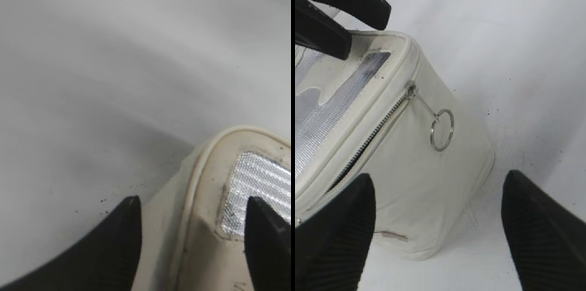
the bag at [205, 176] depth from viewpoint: 5.7 inches
